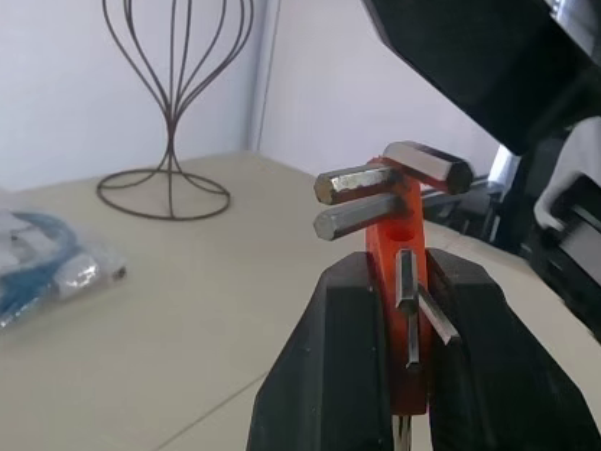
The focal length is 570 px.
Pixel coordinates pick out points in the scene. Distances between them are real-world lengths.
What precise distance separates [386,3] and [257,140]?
112.7cm

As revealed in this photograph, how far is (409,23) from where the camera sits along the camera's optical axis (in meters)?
0.102

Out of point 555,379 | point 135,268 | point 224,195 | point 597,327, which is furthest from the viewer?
point 224,195

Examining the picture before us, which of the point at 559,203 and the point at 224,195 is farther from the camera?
the point at 224,195

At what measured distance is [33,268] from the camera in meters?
0.463

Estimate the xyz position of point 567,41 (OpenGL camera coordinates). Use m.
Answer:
(0.049, 0.034, -0.102)

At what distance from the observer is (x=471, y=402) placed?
6.2cm

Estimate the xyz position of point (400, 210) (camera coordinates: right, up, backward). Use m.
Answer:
(0.016, 0.002, -0.090)

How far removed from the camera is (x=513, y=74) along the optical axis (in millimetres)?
105

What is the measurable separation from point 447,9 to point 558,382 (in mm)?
67

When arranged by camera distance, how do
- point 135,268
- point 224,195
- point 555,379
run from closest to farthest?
1. point 555,379
2. point 135,268
3. point 224,195

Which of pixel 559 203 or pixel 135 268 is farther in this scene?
pixel 135 268

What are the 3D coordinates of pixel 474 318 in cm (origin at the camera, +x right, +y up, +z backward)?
(2.2, -1.2, -7.2)

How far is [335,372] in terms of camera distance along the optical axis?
0.065m

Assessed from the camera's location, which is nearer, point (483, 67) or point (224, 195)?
point (483, 67)

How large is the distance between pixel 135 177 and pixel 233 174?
134mm

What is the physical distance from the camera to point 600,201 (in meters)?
0.102

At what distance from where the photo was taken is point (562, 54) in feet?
0.336

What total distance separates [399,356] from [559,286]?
0.046 m

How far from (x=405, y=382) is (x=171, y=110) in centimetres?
64.8

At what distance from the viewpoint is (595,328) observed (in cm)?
9.9

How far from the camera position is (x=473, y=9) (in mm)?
100

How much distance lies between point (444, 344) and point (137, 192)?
65.8cm
